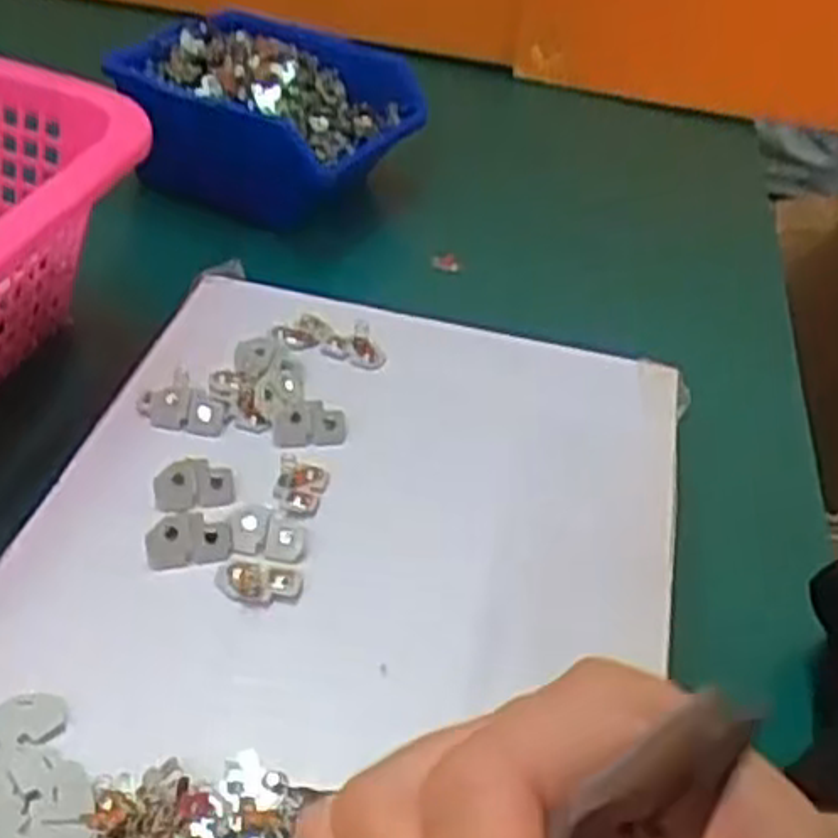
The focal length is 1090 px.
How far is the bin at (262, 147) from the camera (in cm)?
59.3
